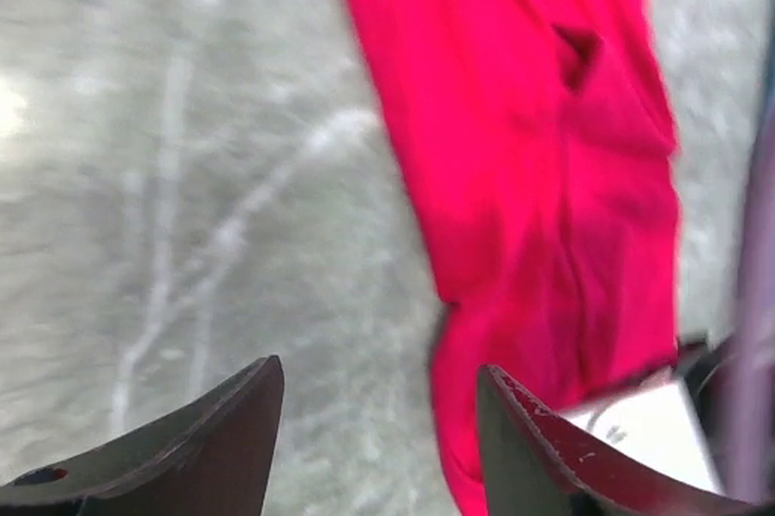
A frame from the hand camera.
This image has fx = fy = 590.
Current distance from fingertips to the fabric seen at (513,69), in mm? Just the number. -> 208
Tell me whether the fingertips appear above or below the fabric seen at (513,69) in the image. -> below
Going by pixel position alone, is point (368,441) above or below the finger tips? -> below
